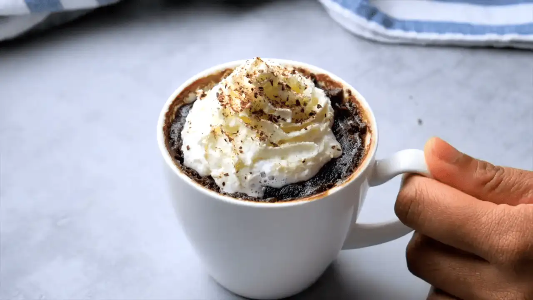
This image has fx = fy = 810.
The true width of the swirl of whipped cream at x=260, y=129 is 0.06 m.
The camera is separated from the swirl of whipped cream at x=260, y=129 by 0.31 m.
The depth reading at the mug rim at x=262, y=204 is 0.29 m.
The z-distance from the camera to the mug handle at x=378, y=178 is 0.31 m.
